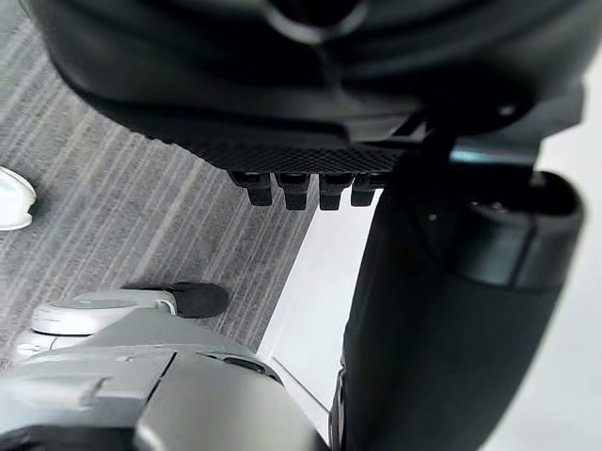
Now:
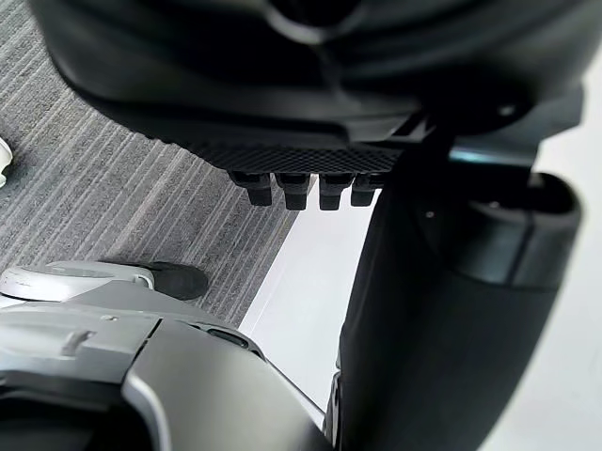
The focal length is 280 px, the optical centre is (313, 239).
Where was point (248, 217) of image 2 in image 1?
[262, 230]
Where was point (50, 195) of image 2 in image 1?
[73, 228]
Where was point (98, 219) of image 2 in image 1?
[120, 246]
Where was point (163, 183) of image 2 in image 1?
[177, 205]
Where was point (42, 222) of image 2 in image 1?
[69, 254]
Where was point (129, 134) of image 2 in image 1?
[142, 161]
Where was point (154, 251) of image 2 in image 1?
[175, 272]
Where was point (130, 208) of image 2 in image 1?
[149, 232]
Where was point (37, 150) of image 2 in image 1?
[57, 186]
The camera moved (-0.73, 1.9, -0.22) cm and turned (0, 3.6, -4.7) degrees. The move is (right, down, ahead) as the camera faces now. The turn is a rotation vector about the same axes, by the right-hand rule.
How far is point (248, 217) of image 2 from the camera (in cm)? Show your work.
In image 1: (262, 230)
Lens distortion: small
Without the rotation = (262, 230) rotated by (0, -3.6, 4.7) degrees = (245, 225)
Parallax in y = 225 - 217 = 8 px, too small to triangulate
Depth by eye ≈ 65.2 cm
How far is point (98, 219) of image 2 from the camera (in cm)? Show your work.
In image 1: (120, 246)
Lens distortion: small
Without the rotation = (120, 246) rotated by (0, -3.6, 4.7) degrees = (93, 229)
Parallax in y = 229 - 219 = 10 px
Pixels from centre = 229 - 239 = -10 px
Depth = (focal length · move down - pixels from centre · move ahead) / parallax = (280 · 1.9 - (-10) · (-0.22)) / 10 = (532 - 2.2) / 10 = 529.8 / 10 = 53.0 cm
